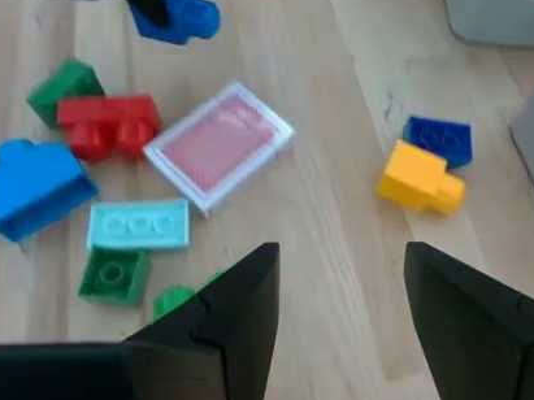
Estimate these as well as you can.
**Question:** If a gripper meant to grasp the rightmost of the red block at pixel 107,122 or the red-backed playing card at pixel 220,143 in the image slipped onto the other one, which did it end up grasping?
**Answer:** The red block.

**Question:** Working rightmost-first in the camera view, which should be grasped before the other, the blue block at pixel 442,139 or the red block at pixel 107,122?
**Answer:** The blue block.

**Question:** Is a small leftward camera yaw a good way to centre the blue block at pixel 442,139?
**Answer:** No.

